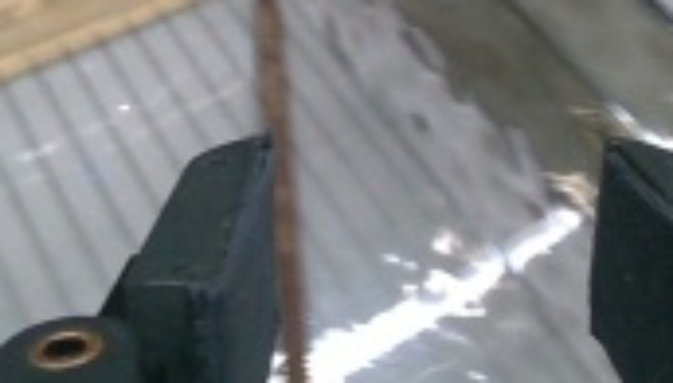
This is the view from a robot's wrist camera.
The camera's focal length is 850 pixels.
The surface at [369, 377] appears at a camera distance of 206 mm.
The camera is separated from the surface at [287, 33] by 260 mm.
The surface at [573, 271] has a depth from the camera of 198 mm.
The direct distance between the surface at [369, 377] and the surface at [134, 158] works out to 87 mm.
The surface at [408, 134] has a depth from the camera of 238 mm.
